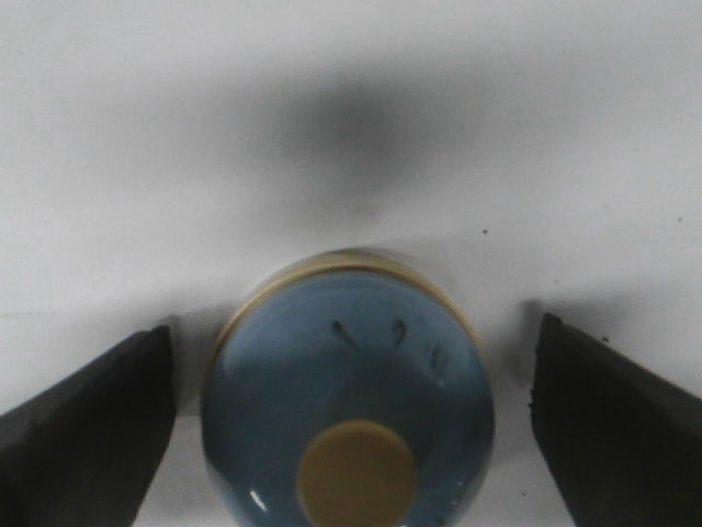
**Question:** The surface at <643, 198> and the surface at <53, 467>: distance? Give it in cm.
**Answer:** 13.1

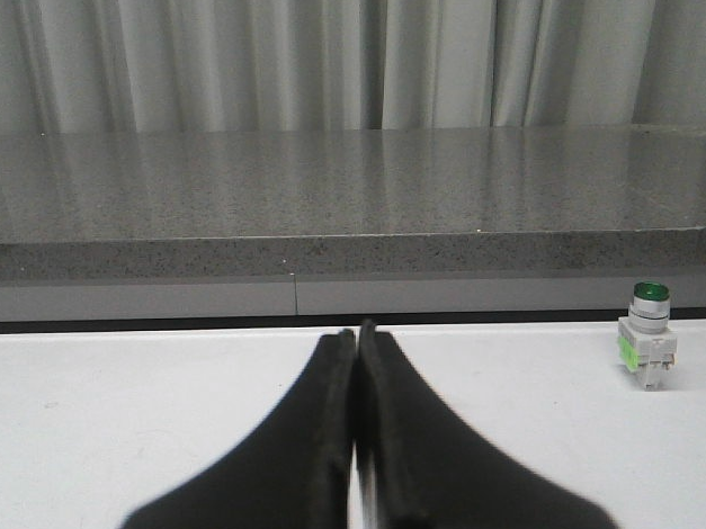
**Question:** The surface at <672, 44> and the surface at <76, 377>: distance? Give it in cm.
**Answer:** 121.5

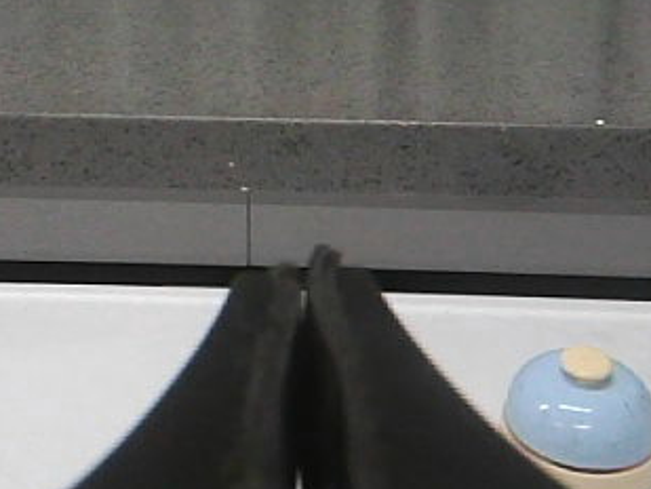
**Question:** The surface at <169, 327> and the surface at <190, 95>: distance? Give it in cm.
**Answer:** 12.1

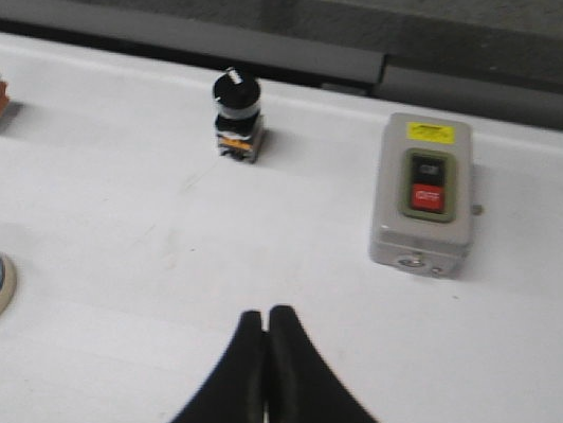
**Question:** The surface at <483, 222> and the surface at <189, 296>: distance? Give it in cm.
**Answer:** 21.7

